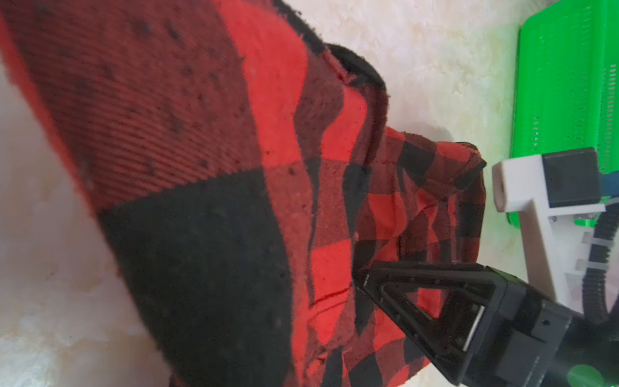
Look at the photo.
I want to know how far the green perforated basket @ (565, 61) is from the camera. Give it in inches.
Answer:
It's about 20.8 inches away.
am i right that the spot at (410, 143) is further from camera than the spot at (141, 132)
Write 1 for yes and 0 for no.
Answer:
1
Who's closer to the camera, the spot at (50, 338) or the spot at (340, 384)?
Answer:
Going with the spot at (50, 338).
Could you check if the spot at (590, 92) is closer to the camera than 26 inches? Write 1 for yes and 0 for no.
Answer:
1
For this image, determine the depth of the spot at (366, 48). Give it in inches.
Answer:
Around 12.2 inches.
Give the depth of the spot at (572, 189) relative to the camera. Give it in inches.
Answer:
Maybe 8.6 inches.
